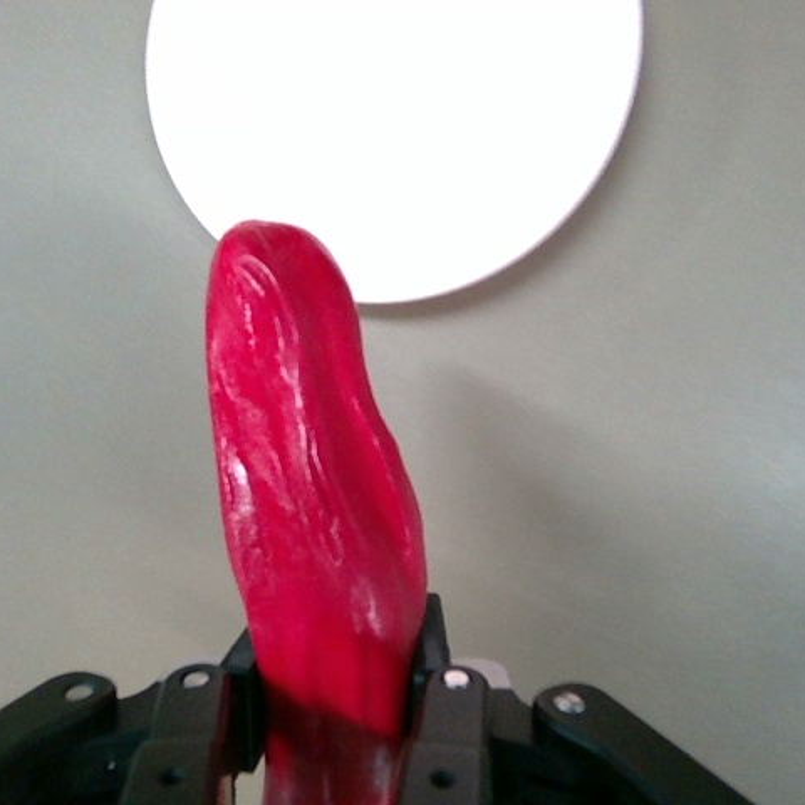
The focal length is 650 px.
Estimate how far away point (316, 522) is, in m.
0.11
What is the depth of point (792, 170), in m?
0.26
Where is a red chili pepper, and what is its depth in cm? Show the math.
Position in the image: (321, 510)
Edge pixels: (226, 526), (415, 499)
Size in pixels = √((415 - 226)² + (526 - 499)²) = 191 px
Physical size ≈ 3.5 cm
Distance from the camera = focal length × physical size / size in pixels = 650 × 3.5 / 191 = 11.9 cm
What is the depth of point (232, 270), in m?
0.11
